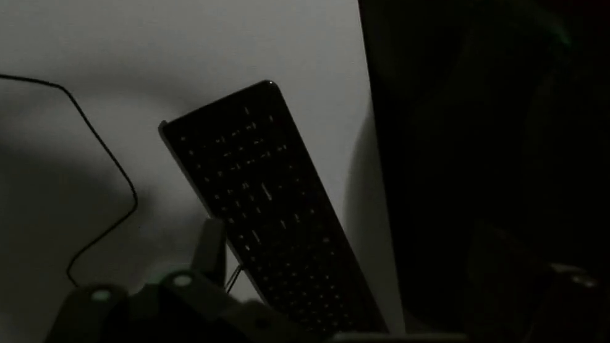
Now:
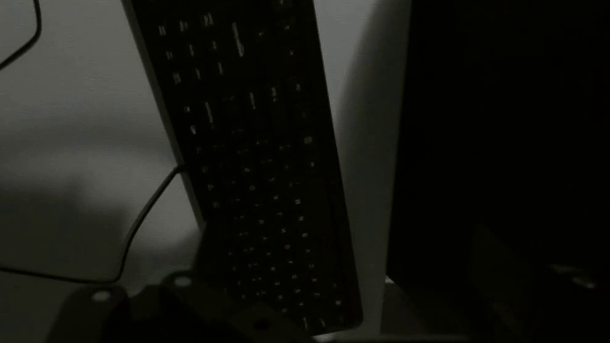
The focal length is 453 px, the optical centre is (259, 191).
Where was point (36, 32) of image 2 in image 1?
[134, 204]
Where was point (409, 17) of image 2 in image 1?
[378, 156]
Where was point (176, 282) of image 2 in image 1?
on the gripper
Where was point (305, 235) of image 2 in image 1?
[337, 297]
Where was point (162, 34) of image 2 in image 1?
[217, 198]
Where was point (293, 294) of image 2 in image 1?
[337, 335]
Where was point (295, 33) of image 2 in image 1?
[303, 182]
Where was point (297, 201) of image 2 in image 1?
[327, 277]
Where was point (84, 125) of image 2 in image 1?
[173, 251]
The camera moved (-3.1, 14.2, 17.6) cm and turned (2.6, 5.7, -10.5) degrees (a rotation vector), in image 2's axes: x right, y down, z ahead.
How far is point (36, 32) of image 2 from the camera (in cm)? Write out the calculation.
In image 1: (134, 204)
Lens distortion: small
Without the rotation = (134, 204) rotated by (-2.6, -5.7, 10.5) degrees = (82, 197)
Disparity in y = 197 − 32 = 165 px
Pixels from centre = 197 − 191 = 6 px
Depth = (focal length × move down − pixels from centre × move ahead) / disparity = (453 × 14.2 − 6 × 17.6) / 165 = (6432.6 − 105.6) / 165 = 6327 / 165 = 38.3 cm
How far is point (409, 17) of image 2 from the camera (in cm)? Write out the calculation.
In image 1: (378, 156)
Lens distortion: small
Without the rotation = (378, 156) rotated by (-2.6, -5.7, 10.5) degrees = (333, 195)
Disparity in y = 195 − 17 = 178 px
Pixels from centre = 195 − 191 = 4 px
Depth = (focal length × move down − pixels from centre × move ahead) / disparity = (453 × 14.2 − 4 × 17.6) / 178 = (6432.6 − 70.4) / 178 = 6362.2 / 178 = 35.7 cm
